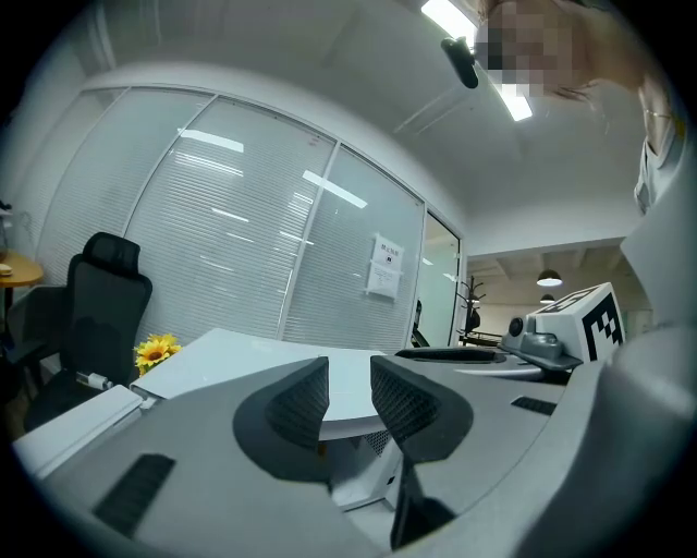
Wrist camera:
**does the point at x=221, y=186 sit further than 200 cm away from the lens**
No.

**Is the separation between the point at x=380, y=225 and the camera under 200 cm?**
Yes.

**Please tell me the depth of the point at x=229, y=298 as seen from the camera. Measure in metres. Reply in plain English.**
The estimated depth of the point at x=229, y=298 from the camera is 0.750 m.

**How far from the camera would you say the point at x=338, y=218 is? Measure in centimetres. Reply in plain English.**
Measured from the camera, the point at x=338, y=218 is 109.3 cm away.

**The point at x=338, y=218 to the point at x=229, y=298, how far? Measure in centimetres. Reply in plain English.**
The real-world distance between the point at x=338, y=218 and the point at x=229, y=298 is approximately 83.2 cm.

